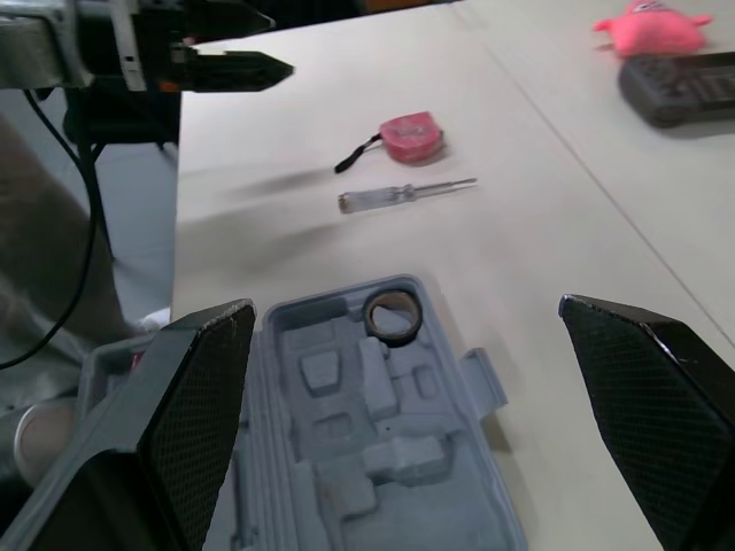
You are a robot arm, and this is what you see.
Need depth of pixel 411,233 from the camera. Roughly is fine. It's roughly 40 centimetres from the lens.
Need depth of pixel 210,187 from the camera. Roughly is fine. It's roughly 46 centimetres from the lens.
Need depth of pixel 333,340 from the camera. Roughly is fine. It's roughly 33 centimetres from the lens.
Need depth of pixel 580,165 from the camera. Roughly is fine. It's roughly 44 centimetres from the lens.
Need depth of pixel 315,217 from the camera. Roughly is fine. It's roughly 42 centimetres from the lens.
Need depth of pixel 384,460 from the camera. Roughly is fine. It's roughly 27 centimetres from the lens.
